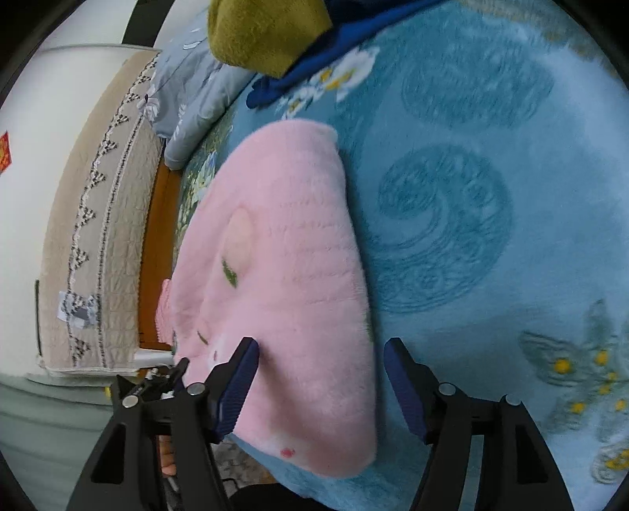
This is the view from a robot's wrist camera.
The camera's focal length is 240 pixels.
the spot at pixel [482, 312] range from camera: 0.107 m.
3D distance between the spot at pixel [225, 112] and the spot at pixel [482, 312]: 0.740 m.
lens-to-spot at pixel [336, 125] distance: 0.202 m.
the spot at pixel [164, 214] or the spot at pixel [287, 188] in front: The spot at pixel [287, 188].
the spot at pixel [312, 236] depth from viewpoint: 0.132 m.
